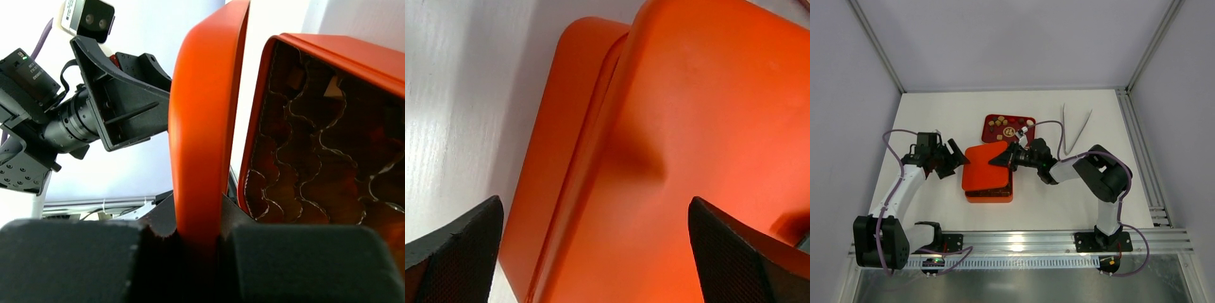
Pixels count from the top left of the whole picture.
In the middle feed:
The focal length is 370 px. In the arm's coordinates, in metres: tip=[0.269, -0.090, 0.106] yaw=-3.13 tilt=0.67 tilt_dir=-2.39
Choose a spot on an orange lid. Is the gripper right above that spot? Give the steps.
Orange lid: pixel (726, 141)
Where the gripper would land: (579, 191)
Gap right in the picture ~ 0.060 m
Gap up in the picture ~ 0.018 m
Picture right, in the arm's axes = (cos(yaw), sin(yaw)) = (cos(-3.13), sin(-3.13)) = (-1.000, -0.012)
Picture up, in the arm's axes = (-sin(yaw), cos(yaw)) = (0.012, -1.000)
Move = gap right * picture right + gap up * picture up = 0.060 * (-1.000, -0.012) + 0.018 * (0.012, -1.000) = (-0.060, -0.019) m
Goal = tip + move = (0.269, -0.090) + (-0.060, -0.019) = (0.209, -0.109) m
Length of the move = sqrt((-0.060)**2 + (-0.019)**2) = 0.063 m
Lined up (within 0.02 m)? 0.063 >= 0.02, so no
